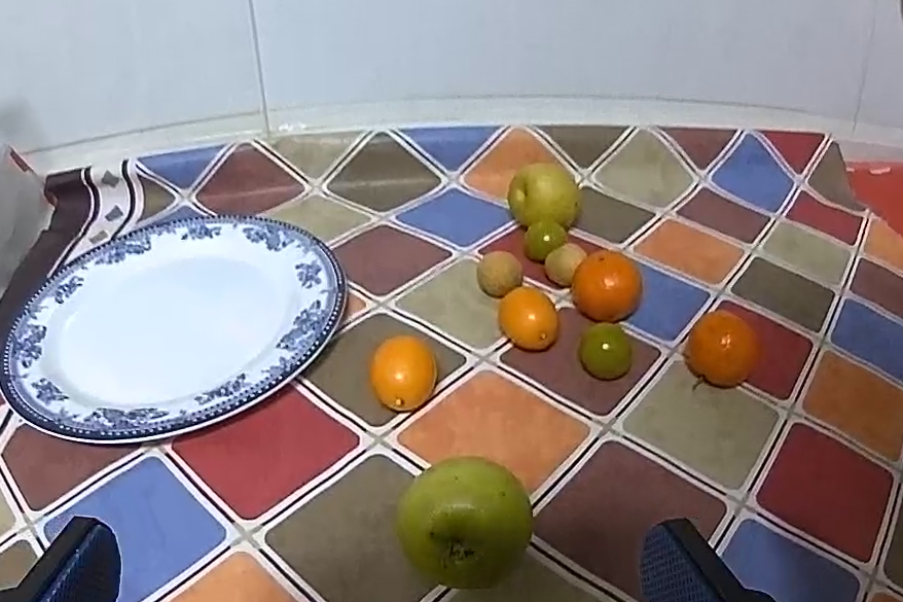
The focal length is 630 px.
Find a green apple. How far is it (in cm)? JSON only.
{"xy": [465, 522], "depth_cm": 20.8}
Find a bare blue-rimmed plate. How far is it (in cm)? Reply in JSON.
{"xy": [172, 329], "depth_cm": 36.7}
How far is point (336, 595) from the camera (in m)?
0.232
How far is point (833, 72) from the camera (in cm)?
46.0
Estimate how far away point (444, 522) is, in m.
0.210
